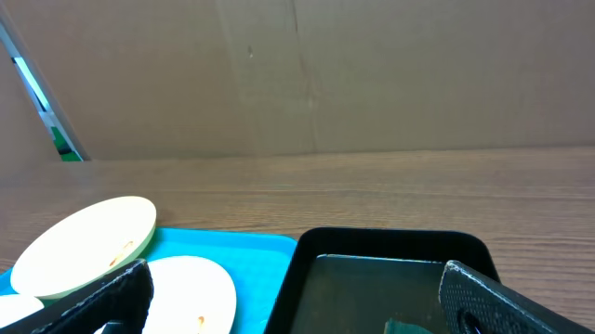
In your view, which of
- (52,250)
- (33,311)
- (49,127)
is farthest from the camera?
(49,127)

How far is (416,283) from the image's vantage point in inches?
12.01

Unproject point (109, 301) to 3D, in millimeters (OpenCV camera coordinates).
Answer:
(-46, 34, 74)

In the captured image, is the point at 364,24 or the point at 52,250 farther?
the point at 364,24

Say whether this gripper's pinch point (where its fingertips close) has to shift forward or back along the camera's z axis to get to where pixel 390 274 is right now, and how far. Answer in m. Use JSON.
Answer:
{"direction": "forward", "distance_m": 0.226}

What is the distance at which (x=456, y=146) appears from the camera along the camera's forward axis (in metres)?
0.565

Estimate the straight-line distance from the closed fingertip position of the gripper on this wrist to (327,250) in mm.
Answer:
271

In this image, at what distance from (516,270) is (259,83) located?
20.15 inches

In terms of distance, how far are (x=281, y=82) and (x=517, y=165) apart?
0.438 m

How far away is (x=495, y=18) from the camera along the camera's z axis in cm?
45.5

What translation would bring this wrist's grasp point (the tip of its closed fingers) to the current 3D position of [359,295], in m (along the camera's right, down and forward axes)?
(0.065, 0.096, 0.208)

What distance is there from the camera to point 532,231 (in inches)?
13.74

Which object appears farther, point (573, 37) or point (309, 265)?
point (573, 37)

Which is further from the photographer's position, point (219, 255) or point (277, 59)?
point (277, 59)

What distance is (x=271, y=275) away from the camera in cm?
34.8

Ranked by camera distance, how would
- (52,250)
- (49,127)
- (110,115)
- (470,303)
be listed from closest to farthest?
(470,303) → (52,250) → (110,115) → (49,127)

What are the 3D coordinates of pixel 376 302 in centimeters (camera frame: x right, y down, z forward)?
(7.9, 13.4, 29.2)

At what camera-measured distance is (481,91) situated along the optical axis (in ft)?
1.668

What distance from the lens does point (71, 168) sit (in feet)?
2.755

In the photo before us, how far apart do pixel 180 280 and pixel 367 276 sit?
8.43 inches

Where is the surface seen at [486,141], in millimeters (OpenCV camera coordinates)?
(349, -44, 545)

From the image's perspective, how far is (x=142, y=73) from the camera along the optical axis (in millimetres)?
687

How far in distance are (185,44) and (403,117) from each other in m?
0.462

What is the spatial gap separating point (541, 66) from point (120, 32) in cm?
80.1

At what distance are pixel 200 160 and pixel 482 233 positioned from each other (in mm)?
594

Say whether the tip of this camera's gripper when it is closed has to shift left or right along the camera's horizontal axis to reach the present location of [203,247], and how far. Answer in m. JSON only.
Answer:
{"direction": "left", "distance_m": 0.127}

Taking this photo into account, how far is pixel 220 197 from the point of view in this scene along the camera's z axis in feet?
1.795
